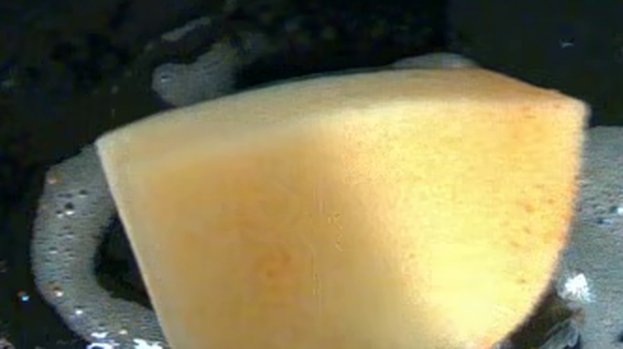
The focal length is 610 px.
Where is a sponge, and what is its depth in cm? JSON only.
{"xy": [348, 205], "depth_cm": 7.6}
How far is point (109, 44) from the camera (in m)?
0.10
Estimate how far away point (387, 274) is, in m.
0.08
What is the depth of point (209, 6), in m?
0.09
